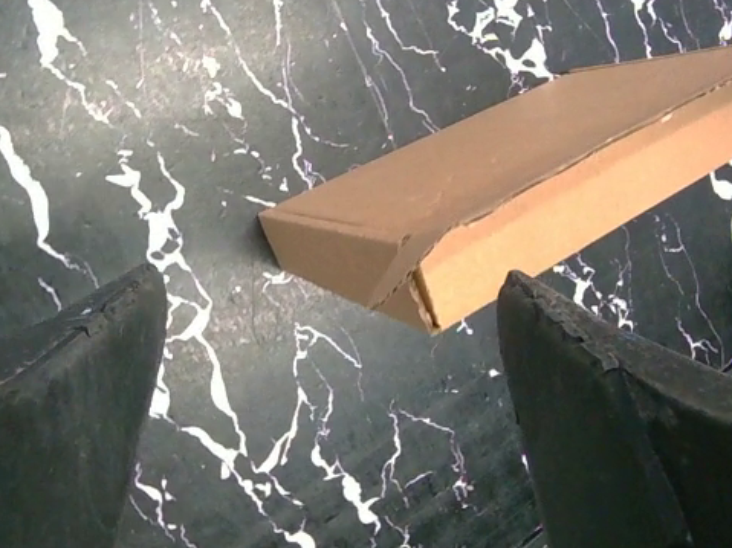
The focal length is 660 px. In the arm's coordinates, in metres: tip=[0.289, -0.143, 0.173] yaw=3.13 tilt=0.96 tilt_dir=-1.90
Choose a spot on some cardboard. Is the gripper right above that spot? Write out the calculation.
Cardboard: at (479, 203)
Where the gripper would land: (188, 238)
Gap right in the image ≈ 0.058 m
Gap up in the image ≈ 0.015 m
Image right, in the arm's axes = (cos(yaw), sin(yaw)) = (cos(3.13), sin(3.13)) = (-1.000, 0.012)
Image up, in the arm's axes = (-sin(yaw), cos(yaw)) = (-0.012, -1.000)
Move = gap right × image right + gap up × image up = 0.058 × (-1.000, 0.012) + 0.015 × (-0.012, -1.000) = (-0.058, -0.014) m
New position = tip + move = (0.289, -0.143) + (-0.058, -0.014) = (0.231, -0.157) m
Length of the move = √((-0.058)² + (-0.014)²) = 0.060 m
Lined up (within 0.02 m)? 0.060 ≥ 0.02, so no
